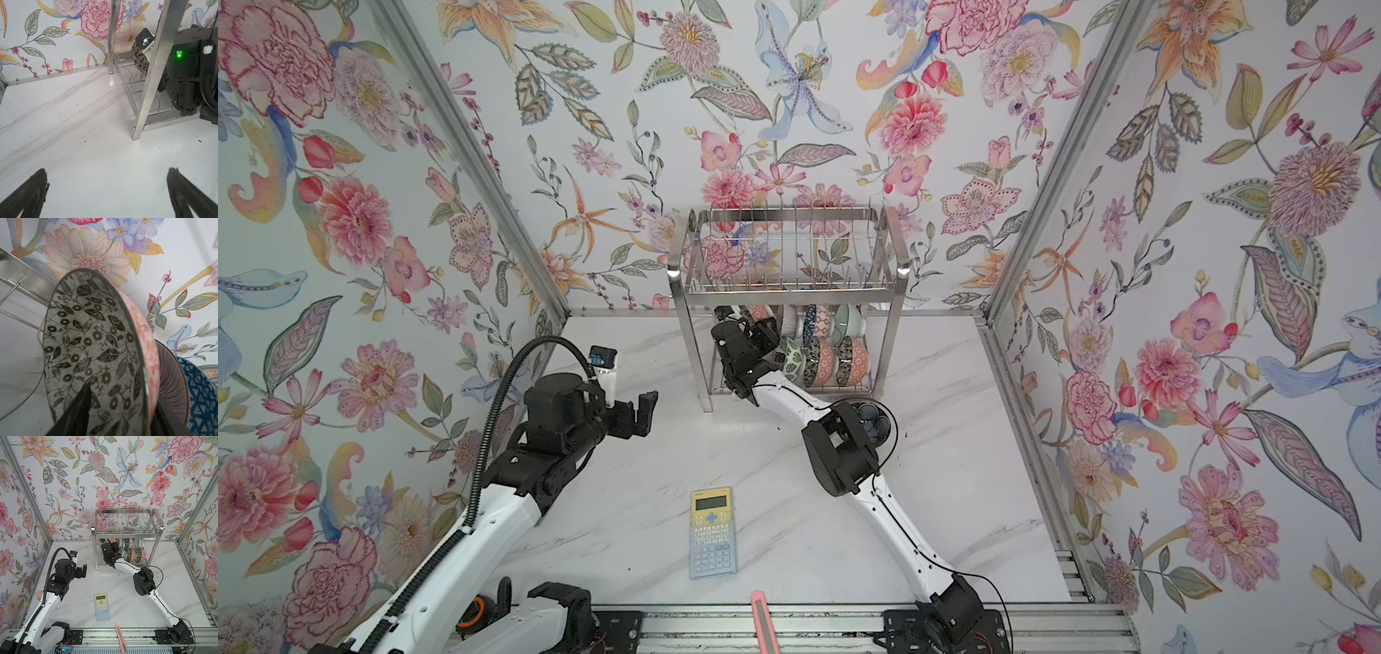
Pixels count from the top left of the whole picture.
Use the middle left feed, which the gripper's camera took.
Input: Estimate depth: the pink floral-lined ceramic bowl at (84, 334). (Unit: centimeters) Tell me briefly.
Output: It's roughly 13.2 cm from the lens.
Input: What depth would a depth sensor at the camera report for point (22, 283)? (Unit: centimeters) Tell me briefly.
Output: The depth is 13.9 cm.
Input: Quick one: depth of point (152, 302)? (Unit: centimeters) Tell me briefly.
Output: 26.0 cm or so.
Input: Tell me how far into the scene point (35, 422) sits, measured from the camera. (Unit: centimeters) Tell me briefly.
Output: Approximately 13.3 cm.
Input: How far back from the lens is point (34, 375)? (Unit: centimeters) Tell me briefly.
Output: I'd say 14.8 cm.
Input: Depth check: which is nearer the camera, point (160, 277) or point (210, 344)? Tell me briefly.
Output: The closer one is point (160, 277).
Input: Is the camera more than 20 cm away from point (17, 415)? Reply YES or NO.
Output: NO
